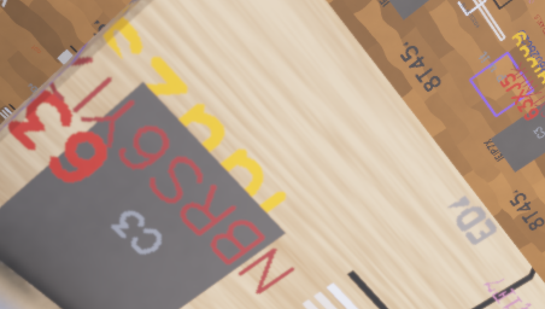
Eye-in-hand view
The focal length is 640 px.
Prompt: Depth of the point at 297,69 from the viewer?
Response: Approximately 17.0 cm.

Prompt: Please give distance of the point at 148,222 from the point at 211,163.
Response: Best guess: 2.6 cm.

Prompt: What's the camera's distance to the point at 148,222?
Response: That's 18.5 cm.

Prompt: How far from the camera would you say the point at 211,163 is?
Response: Looks like 17.9 cm.

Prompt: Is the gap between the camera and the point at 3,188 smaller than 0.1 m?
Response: no

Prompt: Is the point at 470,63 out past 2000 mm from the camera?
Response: no

